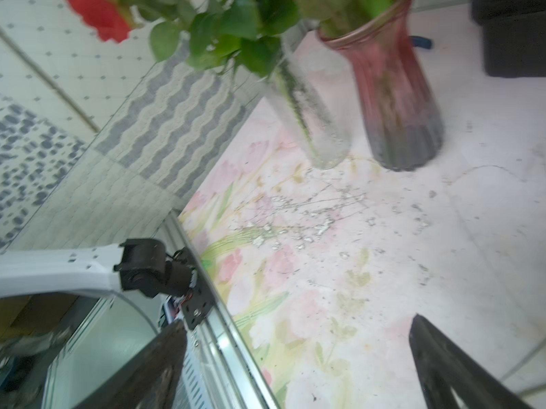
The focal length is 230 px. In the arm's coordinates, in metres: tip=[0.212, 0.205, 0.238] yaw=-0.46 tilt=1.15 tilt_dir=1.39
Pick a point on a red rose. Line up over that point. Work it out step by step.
Red rose: at (102, 16)
Going straight down, the gripper lands at: (403, 356)
Error right in the image ≈ -0.176 m
Error up in the image ≈ 0.281 m
Image right, in the arm's axes = (cos(yaw), sin(yaw)) = (cos(-0.46), sin(-0.46)) = (0.896, -0.444)
Image up, in the arm's axes = (-sin(yaw), cos(yaw)) = (0.444, 0.896)
Move = error right × image right + error up × image up = -0.176 × (0.896, -0.444) + 0.281 × (0.444, 0.896) = (-0.033, 0.330) m
New position = tip + move = (0.212, 0.205) + (-0.033, 0.330) = (0.179, 0.535) m
Length of the move = √((-0.033)² + 0.330²) = 0.332 m
Lined up to begin with (within 0.02 m)? 0.332 ≥ 0.02, so no
